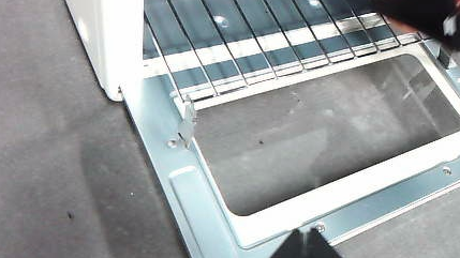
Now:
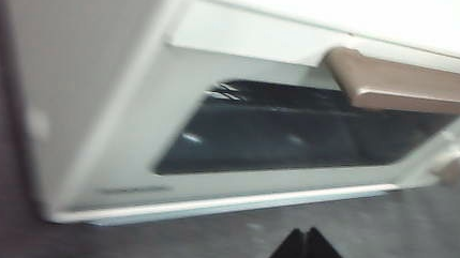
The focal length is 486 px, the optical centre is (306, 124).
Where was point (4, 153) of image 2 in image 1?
[75, 62]
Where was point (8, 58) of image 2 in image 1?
out of view
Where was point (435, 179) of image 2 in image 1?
out of view
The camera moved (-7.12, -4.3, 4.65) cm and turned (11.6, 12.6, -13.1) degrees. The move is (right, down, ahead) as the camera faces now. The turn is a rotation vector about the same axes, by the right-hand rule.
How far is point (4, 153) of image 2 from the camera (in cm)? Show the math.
Same point in image 1: (75, 62)
Lens distortion: small
Corrected for the turn = (75, 62) rotated by (-11.6, -12.6, 13.1) degrees = (-55, 88)
Disparity in y = 88 − 153 = -65 px
Pixels from centre = 88 − 124 = -36 px
Depth = (focal length × move down − pixels from centre × move ahead) ÷ disparity = (486 × (-4.3) − (-36) × 4.65) ÷ (-65) = (-2089.8 − (-167.4)) ÷ (-65) = -1922.4 ÷ (-65) = 29.6 cm
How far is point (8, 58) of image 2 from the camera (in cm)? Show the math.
Same point in image 1: out of view, so can't triangulate
Depth by eye ≈ 34.2 cm
